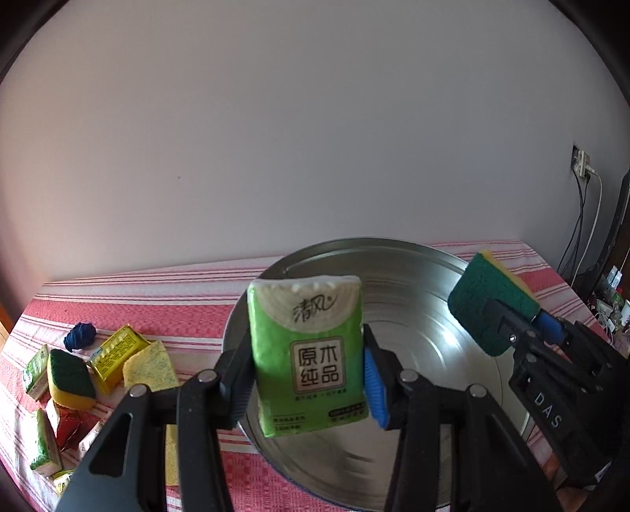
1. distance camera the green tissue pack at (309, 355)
0.082 m.
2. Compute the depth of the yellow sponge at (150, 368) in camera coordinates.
0.167 m.
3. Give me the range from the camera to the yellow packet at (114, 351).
0.178 m.
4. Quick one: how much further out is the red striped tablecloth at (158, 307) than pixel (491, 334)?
0.147 m.
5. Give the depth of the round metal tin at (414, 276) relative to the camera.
0.268 m.
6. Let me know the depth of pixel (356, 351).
0.089 m.
